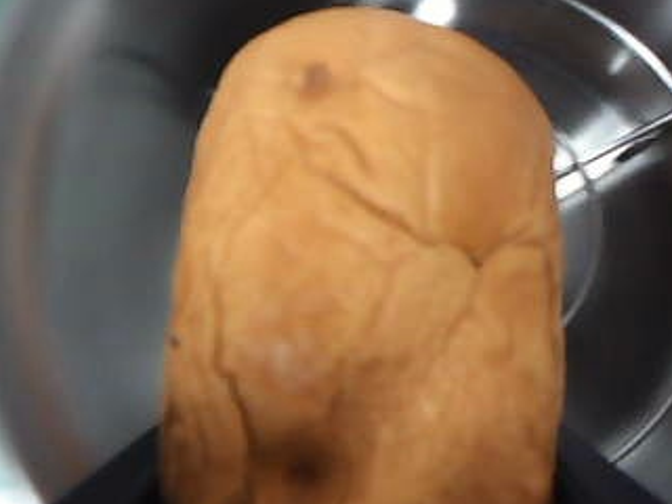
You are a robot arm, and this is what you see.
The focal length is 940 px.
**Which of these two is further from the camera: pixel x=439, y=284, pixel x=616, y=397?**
Looks like pixel x=616, y=397.

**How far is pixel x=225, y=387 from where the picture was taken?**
It's roughly 93 millimetres from the lens.

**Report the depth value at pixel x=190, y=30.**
Close to 165 millimetres.

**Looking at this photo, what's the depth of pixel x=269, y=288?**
Somewhere near 93 millimetres.

